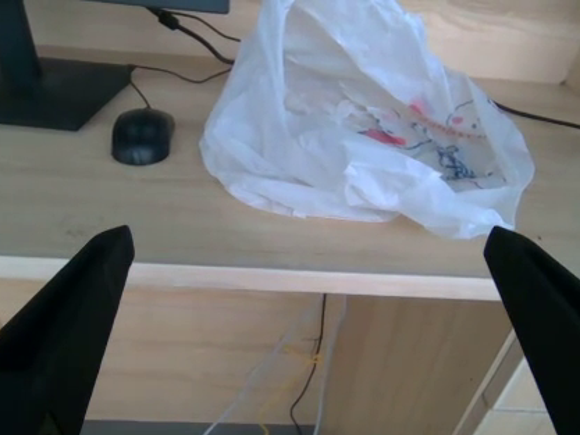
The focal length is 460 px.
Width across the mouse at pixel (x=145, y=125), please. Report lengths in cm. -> Somewhere near 5.0 cm.
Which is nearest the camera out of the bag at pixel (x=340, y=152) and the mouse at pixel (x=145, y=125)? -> The closer one is the bag.
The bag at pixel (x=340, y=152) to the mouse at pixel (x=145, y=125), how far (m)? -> Just about 0.200 m.
